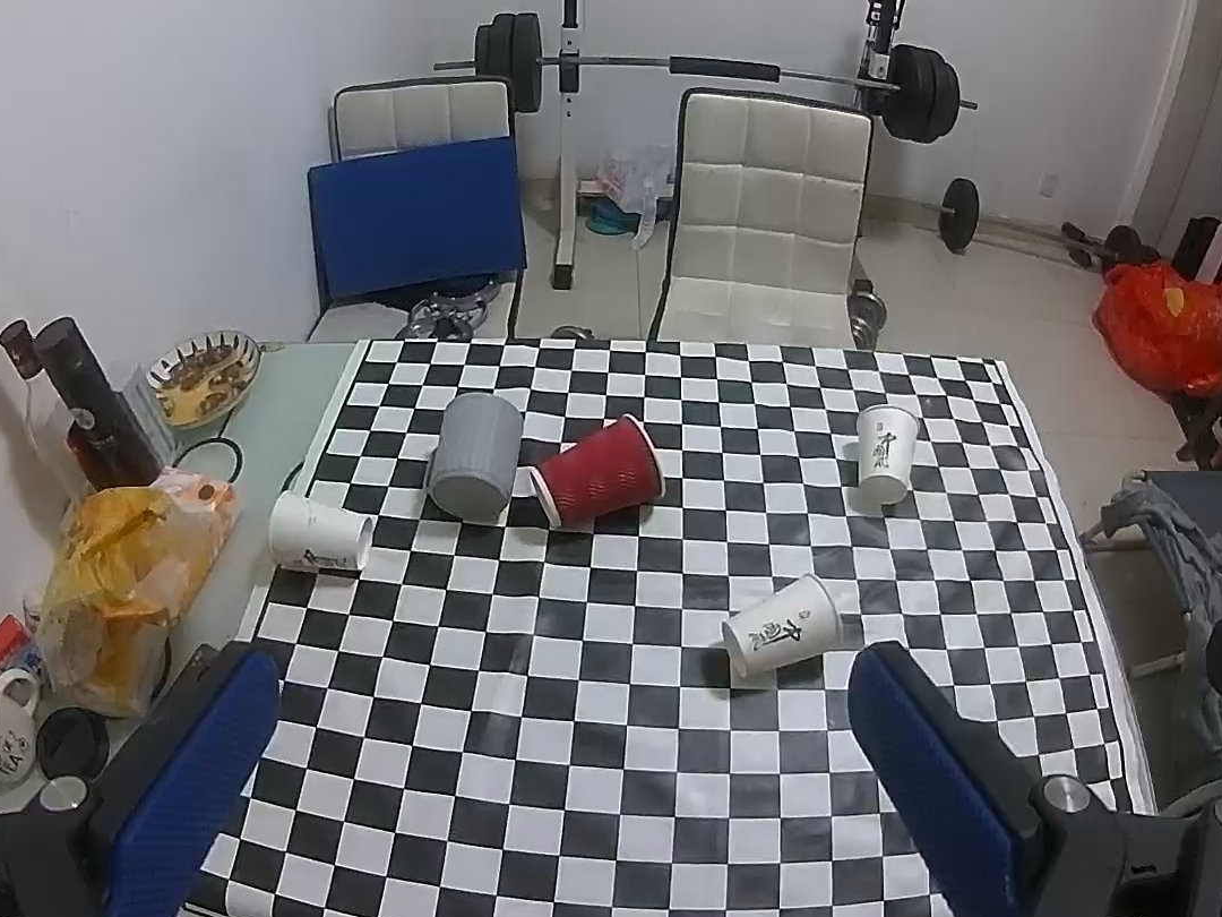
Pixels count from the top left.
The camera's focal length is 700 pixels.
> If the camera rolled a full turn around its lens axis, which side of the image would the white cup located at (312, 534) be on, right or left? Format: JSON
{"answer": "left"}
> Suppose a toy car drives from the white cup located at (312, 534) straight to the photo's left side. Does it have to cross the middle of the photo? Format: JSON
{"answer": "no"}
